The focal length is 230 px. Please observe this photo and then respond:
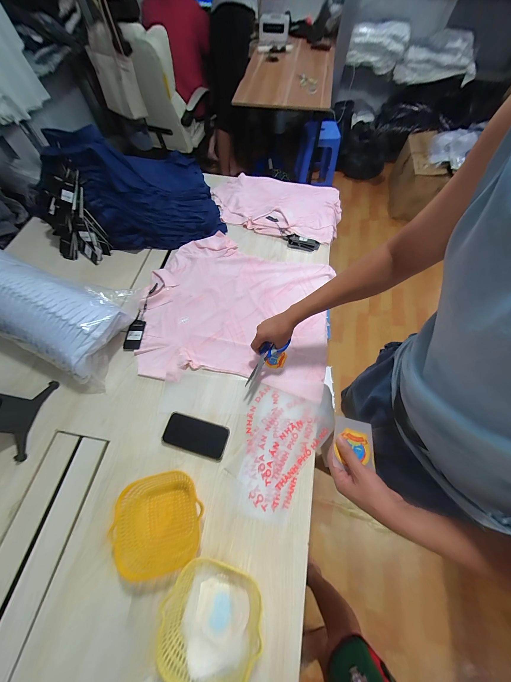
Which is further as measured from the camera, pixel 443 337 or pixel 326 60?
pixel 326 60

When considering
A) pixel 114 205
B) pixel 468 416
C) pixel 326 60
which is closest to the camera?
pixel 468 416

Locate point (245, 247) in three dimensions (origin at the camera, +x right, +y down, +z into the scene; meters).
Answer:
(-0.038, -0.355, 0.875)

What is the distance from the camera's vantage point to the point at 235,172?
241.2cm

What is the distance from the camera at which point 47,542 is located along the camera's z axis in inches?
20.09

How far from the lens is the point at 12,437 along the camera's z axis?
0.593 m

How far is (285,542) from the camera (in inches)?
19.79

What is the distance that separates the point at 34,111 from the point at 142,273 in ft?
5.404

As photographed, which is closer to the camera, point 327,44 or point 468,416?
point 468,416

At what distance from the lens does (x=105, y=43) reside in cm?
146.3

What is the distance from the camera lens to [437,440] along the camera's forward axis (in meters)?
0.354

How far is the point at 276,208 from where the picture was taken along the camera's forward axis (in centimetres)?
93.0

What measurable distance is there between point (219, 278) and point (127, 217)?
375 mm

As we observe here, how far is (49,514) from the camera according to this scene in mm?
534

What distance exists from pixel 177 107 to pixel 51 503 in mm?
2275

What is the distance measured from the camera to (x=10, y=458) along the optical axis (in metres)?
0.573

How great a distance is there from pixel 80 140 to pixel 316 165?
175.9 cm

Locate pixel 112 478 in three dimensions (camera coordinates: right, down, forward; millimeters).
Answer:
(-348, 334, 559)

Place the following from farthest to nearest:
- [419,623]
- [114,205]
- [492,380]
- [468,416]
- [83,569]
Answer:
[419,623], [114,205], [83,569], [468,416], [492,380]

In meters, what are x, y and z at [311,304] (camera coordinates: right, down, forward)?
(0.129, -0.085, 0.527)

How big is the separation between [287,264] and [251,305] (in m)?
0.210

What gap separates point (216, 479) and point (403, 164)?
2.485 meters
